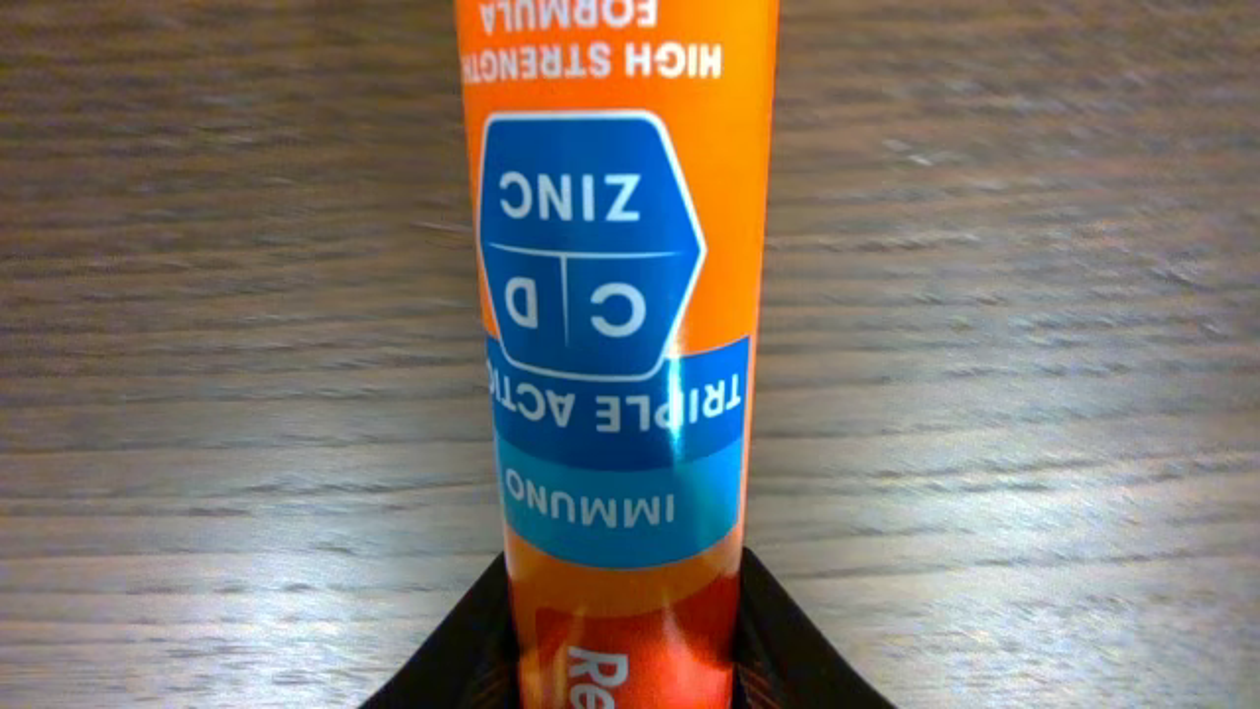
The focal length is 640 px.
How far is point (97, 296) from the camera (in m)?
0.08
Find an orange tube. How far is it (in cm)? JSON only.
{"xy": [619, 87], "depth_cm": 5.3}
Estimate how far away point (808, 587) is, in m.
0.10
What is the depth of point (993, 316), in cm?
8.4
